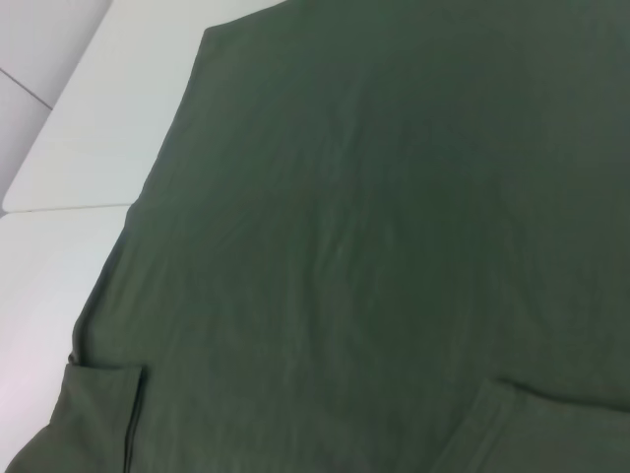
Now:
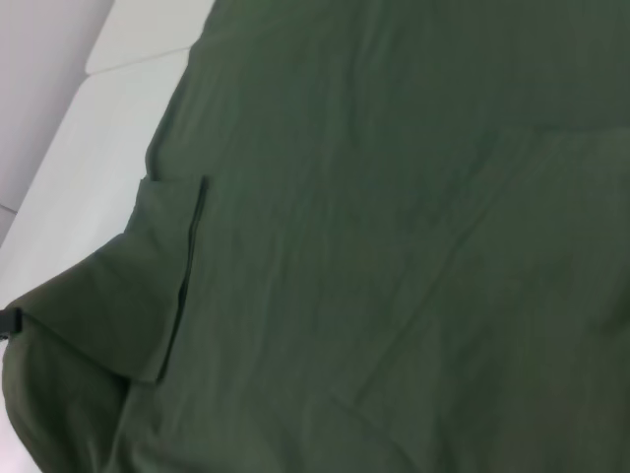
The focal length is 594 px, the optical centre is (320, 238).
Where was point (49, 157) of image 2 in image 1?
out of view
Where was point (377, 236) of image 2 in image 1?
out of view
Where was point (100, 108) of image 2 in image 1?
[19, 258]
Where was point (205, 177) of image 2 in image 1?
[144, 369]
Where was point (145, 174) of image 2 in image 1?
[72, 352]
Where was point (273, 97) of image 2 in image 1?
[225, 285]
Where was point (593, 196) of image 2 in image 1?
out of view
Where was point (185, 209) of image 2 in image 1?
[120, 408]
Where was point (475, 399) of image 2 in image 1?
out of view
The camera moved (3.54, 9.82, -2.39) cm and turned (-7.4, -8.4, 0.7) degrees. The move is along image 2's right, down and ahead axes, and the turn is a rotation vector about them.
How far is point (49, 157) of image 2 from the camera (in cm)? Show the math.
In image 1: out of view, so can't triangulate
Depth ~ 81.9 cm
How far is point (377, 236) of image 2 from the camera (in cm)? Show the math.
In image 1: out of view, so can't triangulate
Depth ~ 37.3 cm
